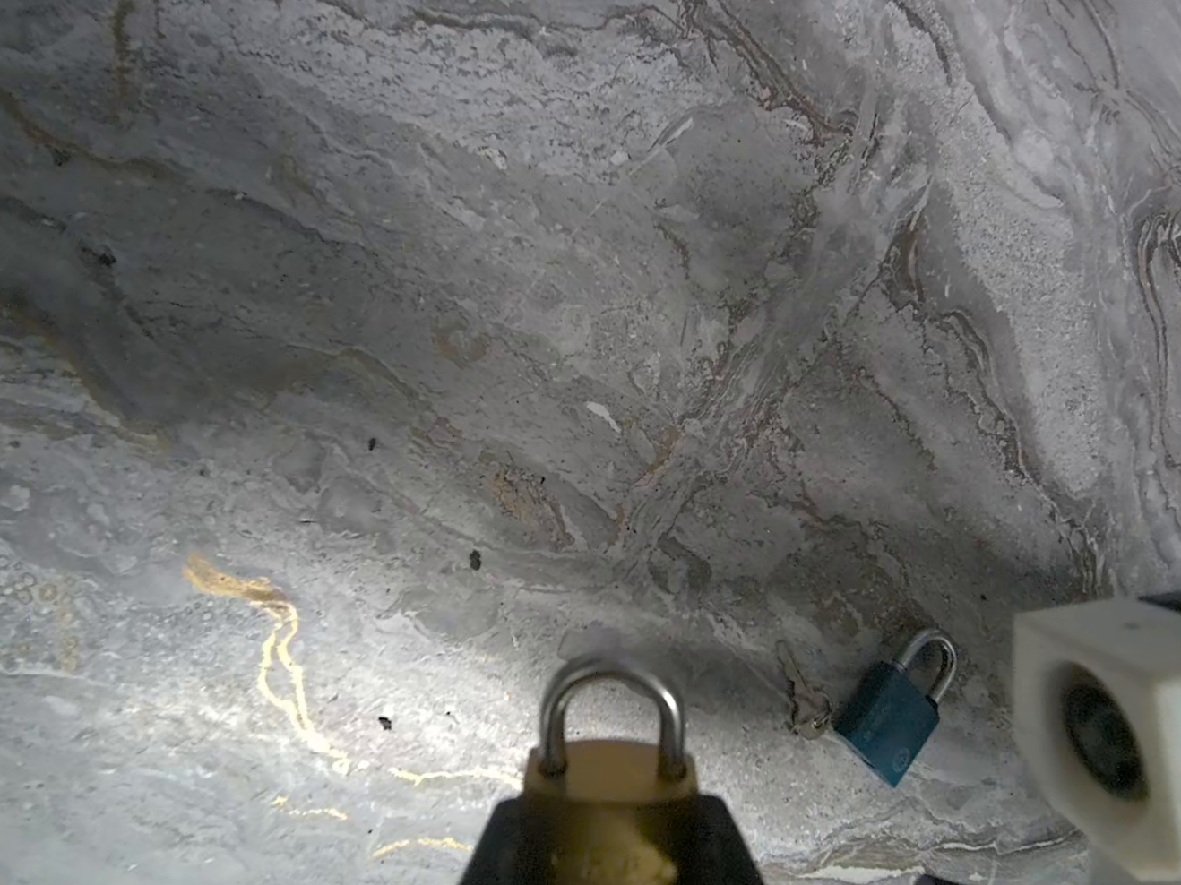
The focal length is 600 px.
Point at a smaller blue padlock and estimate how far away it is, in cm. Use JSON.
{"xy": [889, 718], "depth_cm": 24.2}
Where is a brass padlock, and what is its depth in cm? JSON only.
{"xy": [607, 794], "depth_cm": 8.3}
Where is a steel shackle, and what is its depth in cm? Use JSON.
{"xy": [554, 749], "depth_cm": 8.7}
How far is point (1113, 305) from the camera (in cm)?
28.8
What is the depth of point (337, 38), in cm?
16.7
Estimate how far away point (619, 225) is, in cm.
20.0
